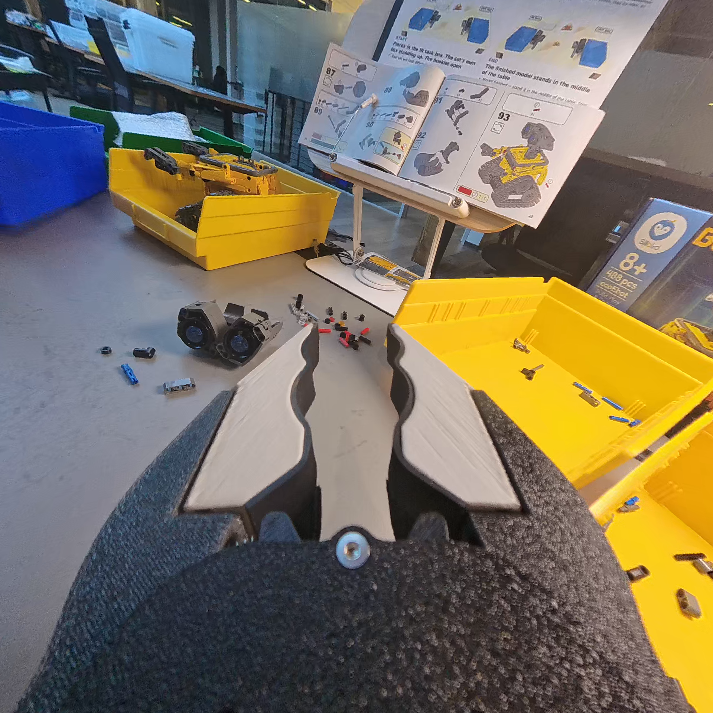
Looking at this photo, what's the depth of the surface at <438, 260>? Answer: 214.6 cm
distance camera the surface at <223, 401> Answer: 8.9 cm
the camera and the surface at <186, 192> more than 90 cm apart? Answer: No
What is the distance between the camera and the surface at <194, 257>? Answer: 42.3 cm
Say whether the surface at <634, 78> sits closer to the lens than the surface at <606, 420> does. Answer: No
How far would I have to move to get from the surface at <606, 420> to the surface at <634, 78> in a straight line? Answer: 369.7 cm
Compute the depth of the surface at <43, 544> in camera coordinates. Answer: 16.1 cm
